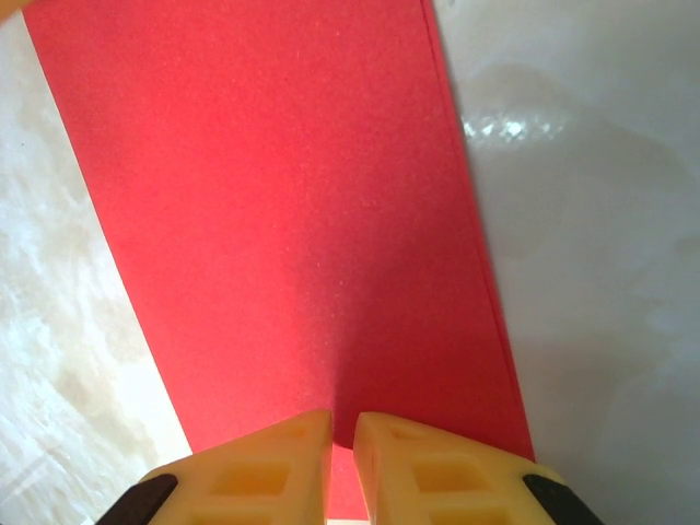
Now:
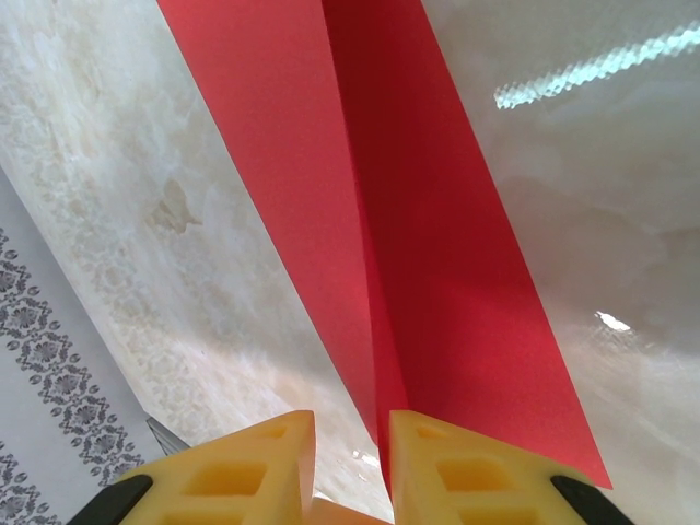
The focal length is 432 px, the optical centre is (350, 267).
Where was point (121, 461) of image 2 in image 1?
out of view
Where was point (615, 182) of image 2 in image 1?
[679, 88]
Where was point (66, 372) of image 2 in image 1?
out of view
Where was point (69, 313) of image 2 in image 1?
out of view
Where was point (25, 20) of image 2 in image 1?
out of view
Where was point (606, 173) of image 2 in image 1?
[669, 71]
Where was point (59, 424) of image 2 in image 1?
out of view
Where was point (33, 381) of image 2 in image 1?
out of view
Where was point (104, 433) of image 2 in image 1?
out of view
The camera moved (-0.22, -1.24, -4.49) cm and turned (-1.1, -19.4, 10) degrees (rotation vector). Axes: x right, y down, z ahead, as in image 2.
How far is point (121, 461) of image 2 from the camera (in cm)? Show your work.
Match in image 1: out of view, so can't triangulate
Depth ~ 68.4 cm
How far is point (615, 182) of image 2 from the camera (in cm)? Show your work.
Match in image 1: (679, 88)
Lens distortion: small
Without the rotation = (679, 88) rotated by (1.1, 19.4, -10) degrees = (949, -96)
Disparity in x = 949 - 615 = 334 px
Pixels from centre = 949 - 350 = 599 px
Depth = (focal length * move right - pixels from centre * move ahead) / disparity = (432 * (-0.22) - 599 * (-4.49)) / 334 = (-95.04 - (-2689.51)) / 334 = 2594.47 / 334 = 7.8 cm
